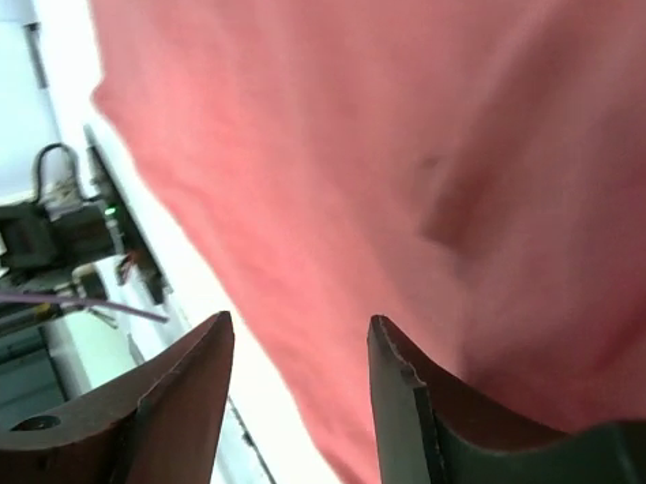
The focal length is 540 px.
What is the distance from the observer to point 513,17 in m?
0.114

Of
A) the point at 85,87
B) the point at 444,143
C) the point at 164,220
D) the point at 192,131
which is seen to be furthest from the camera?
the point at 85,87

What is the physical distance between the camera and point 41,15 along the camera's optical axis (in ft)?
2.089

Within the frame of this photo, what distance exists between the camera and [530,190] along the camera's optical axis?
0.397 ft

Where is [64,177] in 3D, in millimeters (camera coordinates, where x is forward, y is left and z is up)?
(599, 290, 72)

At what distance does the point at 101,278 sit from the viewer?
0.897 m

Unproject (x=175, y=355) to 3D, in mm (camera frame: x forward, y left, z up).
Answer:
(109, 30, -23)

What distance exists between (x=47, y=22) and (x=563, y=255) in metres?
0.677

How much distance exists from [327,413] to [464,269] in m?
0.149

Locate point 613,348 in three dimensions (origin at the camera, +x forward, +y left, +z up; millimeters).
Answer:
(113, -63, -23)

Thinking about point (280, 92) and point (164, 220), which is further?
point (164, 220)

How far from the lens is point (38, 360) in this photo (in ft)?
7.829

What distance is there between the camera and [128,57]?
0.357m

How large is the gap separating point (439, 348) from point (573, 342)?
0.181 feet

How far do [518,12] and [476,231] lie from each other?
0.172 ft

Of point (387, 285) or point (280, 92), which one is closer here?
point (387, 285)

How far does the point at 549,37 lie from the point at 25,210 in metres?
0.550

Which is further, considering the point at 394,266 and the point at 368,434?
the point at 368,434

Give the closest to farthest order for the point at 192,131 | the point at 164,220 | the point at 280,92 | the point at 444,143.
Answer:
the point at 444,143 < the point at 280,92 < the point at 192,131 < the point at 164,220

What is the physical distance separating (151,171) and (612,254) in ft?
1.074

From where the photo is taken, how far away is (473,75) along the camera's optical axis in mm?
127

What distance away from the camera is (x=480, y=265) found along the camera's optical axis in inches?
5.65

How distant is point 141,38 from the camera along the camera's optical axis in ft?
1.064
